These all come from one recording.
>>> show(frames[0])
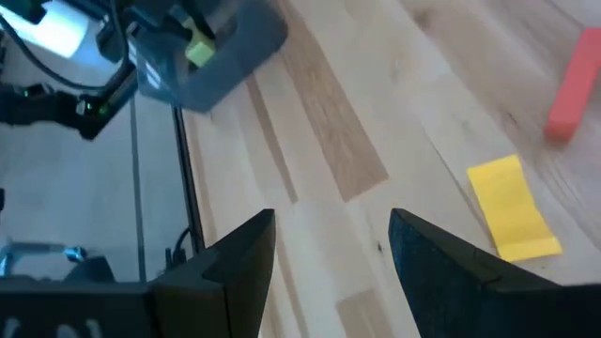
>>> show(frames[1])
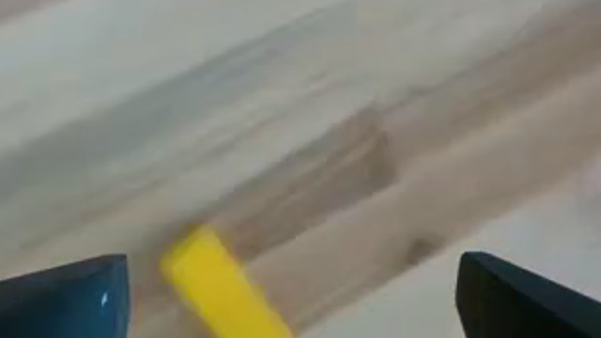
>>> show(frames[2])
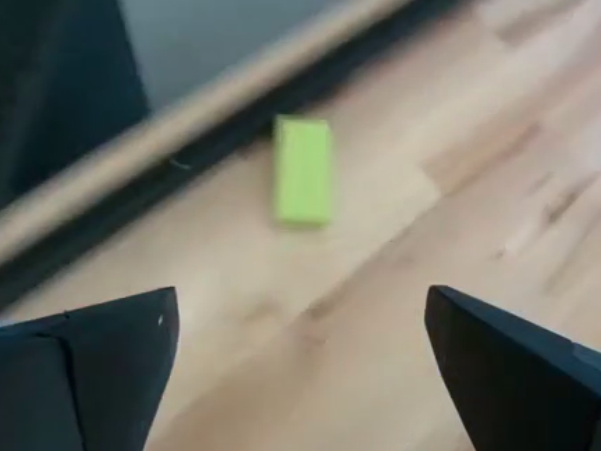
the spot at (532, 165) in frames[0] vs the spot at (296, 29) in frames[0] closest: spot at (532, 165) in frames[0]
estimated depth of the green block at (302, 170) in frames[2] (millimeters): 264
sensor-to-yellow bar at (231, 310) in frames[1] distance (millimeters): 260
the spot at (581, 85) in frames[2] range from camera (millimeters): 321
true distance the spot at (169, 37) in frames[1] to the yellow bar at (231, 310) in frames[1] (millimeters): 116
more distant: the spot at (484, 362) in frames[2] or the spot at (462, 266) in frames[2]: spot at (462, 266) in frames[2]
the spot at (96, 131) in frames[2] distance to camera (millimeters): 254
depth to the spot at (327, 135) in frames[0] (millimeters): 306
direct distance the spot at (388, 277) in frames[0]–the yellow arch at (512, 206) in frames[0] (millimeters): 102
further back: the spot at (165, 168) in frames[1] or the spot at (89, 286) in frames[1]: spot at (165, 168) in frames[1]
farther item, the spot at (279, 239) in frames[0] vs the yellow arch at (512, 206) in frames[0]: spot at (279, 239) in frames[0]
